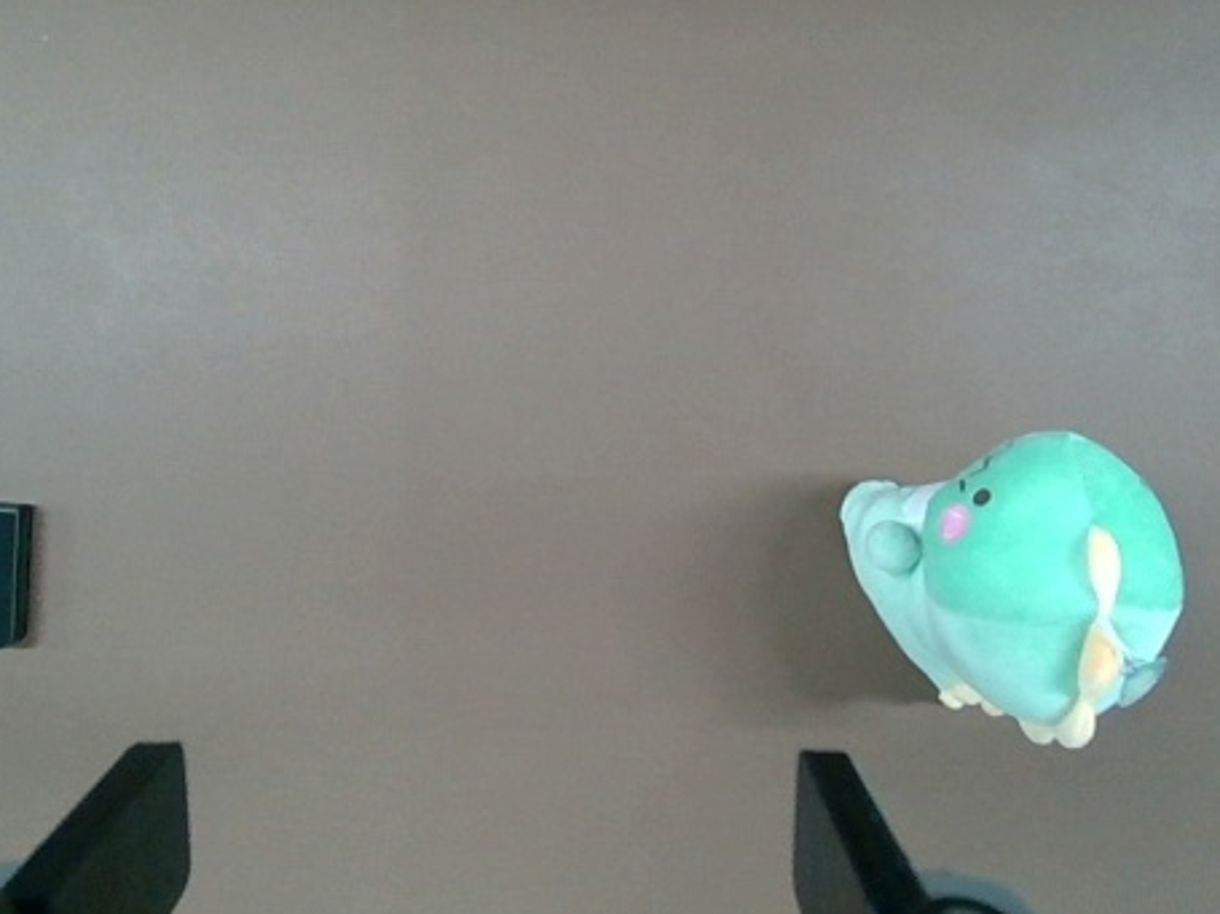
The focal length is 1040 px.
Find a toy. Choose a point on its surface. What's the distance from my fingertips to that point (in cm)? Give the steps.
Where the fingertips would meet: pixel (501, 775), depth ≈ 16.4 cm
Toy: pixel (1025, 574), depth ≈ 42.2 cm
Forward = object depth - fingertip depth = 42.2 - 16.4 = 25.8 cm
Right of the fingertips ≈ 19.7 cm
Down from the fingertips ≈ 1.2 cm
Distance = √(forward² + right² + down²) = √(25.8² + 19.7² + 1.2²) = 32.5 cm
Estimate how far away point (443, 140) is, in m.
0.60
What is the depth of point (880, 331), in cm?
59.6
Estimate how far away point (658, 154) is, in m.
0.60
